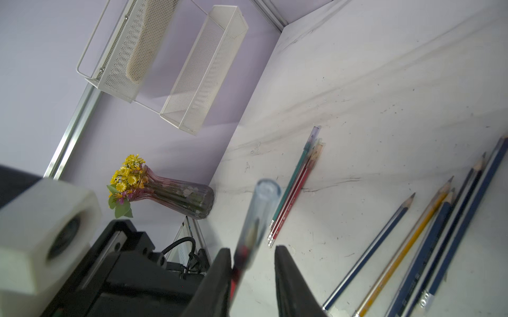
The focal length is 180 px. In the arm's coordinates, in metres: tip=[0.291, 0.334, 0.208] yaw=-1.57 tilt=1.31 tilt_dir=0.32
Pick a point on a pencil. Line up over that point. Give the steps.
Pencil: pixel (427, 214)
Where the gripper would land: (386, 286)
Gap right in the image ≈ 0.064 m
Gap up in the image ≈ 0.054 m
Image right, in the arm's axes = (cos(yaw), sin(yaw)) = (cos(-1.57), sin(-1.57)) = (0.001, -1.000)
Image up, in the arm's axes = (-sin(yaw), cos(yaw)) = (1.000, 0.001)
Move = gap right × image right + gap up × image up = 0.064 × (0.001, -1.000) + 0.054 × (1.000, 0.001) = (0.054, -0.064) m
Target = tip + move = (0.291, 0.334) + (0.054, -0.064) = (0.345, 0.270) m
Length of the move = √(0.054² + (-0.064)²) = 0.084 m
Lined up before the move (within 0.02 m)? 0.084 ≥ 0.02, so no
